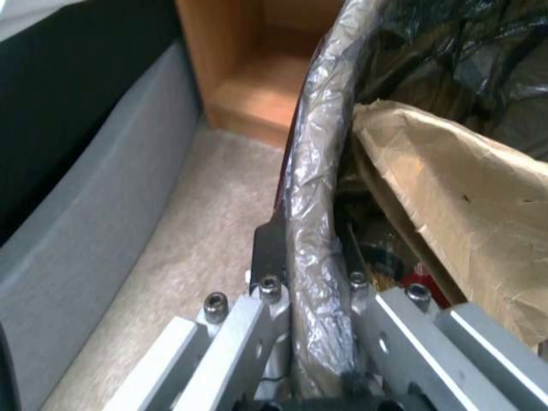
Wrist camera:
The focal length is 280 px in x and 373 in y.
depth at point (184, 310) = 51.3 cm
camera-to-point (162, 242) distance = 58.0 cm
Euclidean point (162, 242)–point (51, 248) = 21.3 cm
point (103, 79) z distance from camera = 42.6 cm
